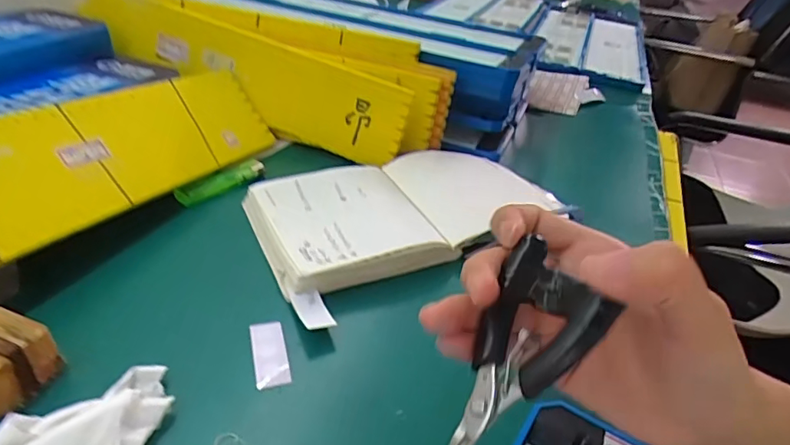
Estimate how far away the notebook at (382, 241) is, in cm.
42.1
